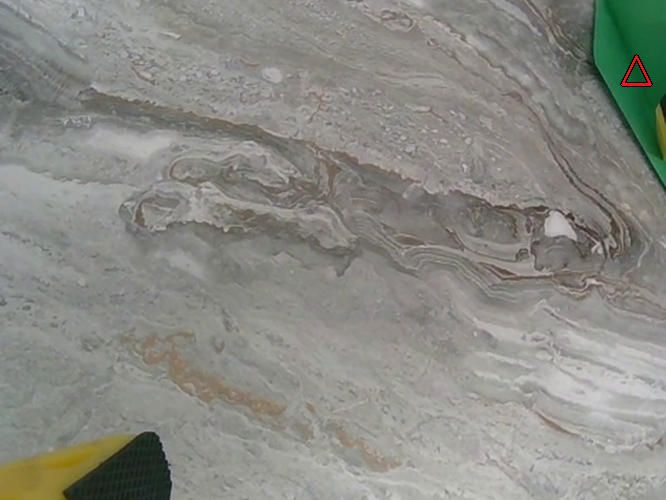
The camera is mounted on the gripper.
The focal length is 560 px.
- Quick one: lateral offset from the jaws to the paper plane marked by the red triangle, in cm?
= right: 15.0
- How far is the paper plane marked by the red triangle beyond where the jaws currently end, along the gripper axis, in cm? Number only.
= 33.9
